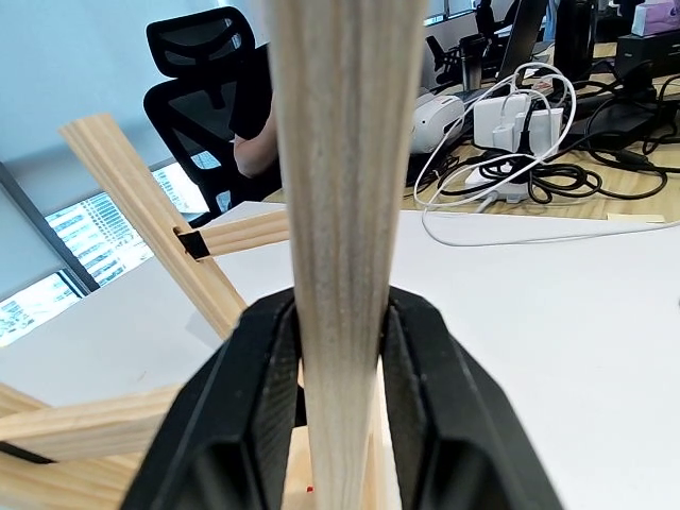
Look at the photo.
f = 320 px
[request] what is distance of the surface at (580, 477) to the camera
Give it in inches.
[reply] around 6.8 in
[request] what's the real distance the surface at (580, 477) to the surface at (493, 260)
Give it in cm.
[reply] around 21.0 cm
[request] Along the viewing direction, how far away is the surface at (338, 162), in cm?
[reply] around 6.1 cm
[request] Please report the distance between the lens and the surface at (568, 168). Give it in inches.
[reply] around 15.6 in
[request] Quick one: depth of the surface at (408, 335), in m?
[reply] around 0.070 m
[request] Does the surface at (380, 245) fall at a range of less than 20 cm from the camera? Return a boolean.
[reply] true
